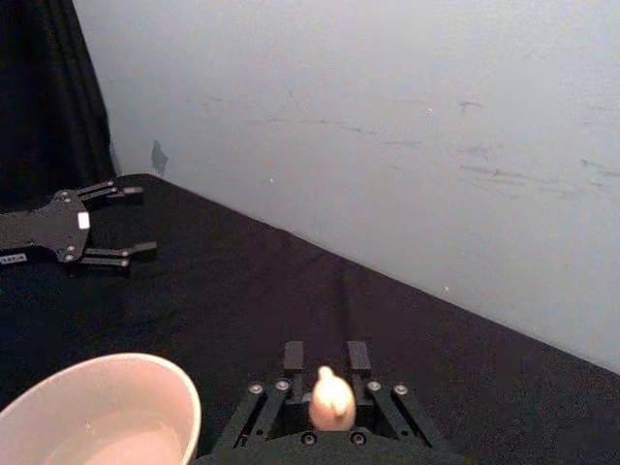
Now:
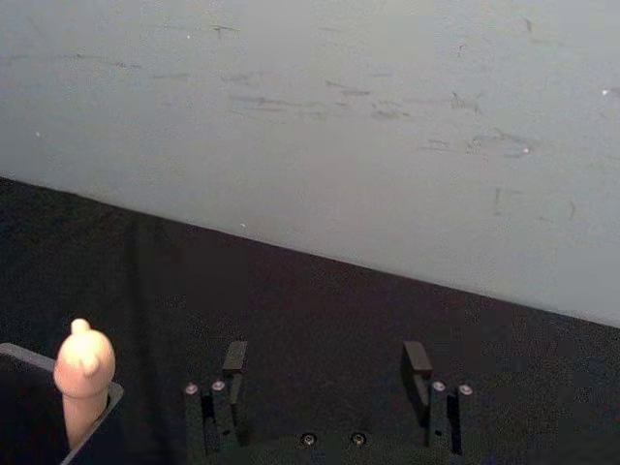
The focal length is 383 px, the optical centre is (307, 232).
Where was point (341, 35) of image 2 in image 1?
[612, 114]
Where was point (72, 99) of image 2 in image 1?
[308, 155]
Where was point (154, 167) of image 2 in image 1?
[368, 220]
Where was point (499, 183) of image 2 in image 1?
out of view
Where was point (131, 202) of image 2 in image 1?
[337, 248]
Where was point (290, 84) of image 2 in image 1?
[534, 160]
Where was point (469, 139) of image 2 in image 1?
out of view
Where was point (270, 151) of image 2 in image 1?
[495, 222]
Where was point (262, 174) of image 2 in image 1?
[480, 243]
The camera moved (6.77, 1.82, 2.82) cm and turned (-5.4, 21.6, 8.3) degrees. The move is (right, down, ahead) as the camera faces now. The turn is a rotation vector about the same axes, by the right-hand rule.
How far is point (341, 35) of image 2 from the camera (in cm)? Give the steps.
Same point in image 1: (612, 114)
Lens distortion: small
Corrected for the turn = (612, 114) rotated by (5.4, -21.6, -8.3) degrees = (412, 71)
Shift in x = 412 − 341 = 71 px
Pixels from centre = 412 − 307 = 105 px
Depth = (focal length × move right − pixels from centre × move ahead) / shift = (383 × 6.77 − 105 × 2.82) / 71 = (2592.91 − 296.1) / 71 = 2296.81 / 71 = 32.3 cm
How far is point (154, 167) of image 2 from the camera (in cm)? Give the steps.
Same point in image 1: (368, 220)
Lens distortion: small
Corrected for the turn = (368, 220) rotated by (5.4, -21.6, -8.3) degrees = (217, 185)
Shift in x = 217 − 154 = 63 px
Pixels from centre = 217 − 307 = -90 px
Depth = (focal length × move right − pixels from centre × move ahead) / shift = (383 × 6.77 − (-90) × 2.82) / 63 = (2592.91 − (-253.8)) / 63 = 2846.71 / 63 = 45.2 cm
